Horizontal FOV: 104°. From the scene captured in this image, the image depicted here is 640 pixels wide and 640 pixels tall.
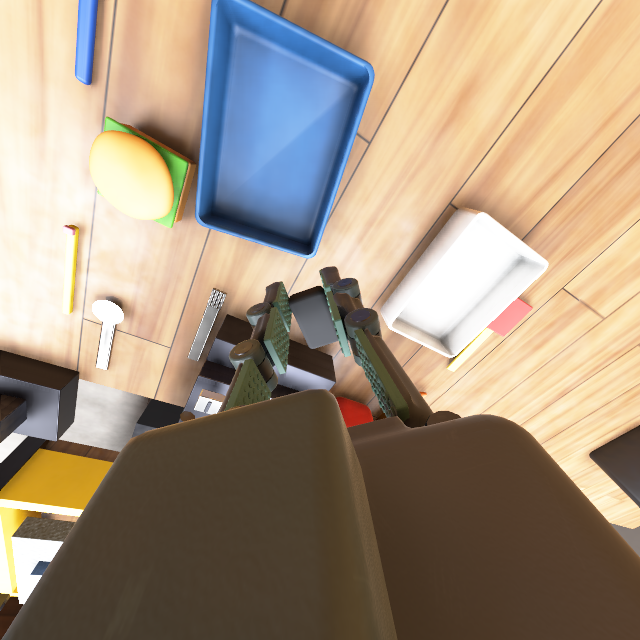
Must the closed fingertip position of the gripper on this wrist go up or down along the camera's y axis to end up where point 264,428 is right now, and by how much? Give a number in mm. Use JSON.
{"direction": "down", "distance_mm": 25}

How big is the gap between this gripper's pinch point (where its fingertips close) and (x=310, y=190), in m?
0.17

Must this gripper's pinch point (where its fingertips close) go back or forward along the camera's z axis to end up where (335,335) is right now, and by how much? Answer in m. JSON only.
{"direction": "forward", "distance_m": 0.024}

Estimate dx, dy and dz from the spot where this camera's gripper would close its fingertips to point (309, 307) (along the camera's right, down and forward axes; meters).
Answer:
(0.002, 0.003, 0.010)

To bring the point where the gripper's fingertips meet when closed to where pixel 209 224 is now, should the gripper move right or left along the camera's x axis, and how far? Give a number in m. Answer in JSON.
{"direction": "left", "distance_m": 0.104}

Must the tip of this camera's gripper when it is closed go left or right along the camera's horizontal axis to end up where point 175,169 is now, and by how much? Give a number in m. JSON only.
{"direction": "left", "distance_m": 0.129}

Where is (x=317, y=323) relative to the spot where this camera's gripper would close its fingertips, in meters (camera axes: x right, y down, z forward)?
(0.008, 0.015, 0.018)

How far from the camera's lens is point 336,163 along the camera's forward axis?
0.874 ft

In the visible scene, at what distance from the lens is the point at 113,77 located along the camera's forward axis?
22.7cm

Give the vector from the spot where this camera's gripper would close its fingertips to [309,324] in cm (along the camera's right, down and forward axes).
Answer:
(0.2, 1.6, 1.8)

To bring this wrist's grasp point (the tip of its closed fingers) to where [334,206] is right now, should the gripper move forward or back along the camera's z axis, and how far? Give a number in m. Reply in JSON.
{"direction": "forward", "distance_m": 0.125}

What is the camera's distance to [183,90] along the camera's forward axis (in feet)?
0.77

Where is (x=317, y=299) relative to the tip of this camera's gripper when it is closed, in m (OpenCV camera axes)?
(0.008, -0.002, 0.007)

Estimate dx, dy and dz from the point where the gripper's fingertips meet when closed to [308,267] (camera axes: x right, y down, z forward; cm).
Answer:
(-0.6, -5.8, 16.3)

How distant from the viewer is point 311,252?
282 mm

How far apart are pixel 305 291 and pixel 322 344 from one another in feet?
0.15

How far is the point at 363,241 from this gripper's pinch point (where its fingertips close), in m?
0.18

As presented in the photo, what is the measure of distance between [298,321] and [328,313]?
0.92 inches

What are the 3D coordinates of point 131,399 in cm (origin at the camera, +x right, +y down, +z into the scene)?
(-114.4, 48.2, 151.3)

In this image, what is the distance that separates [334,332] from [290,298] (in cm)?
4.3
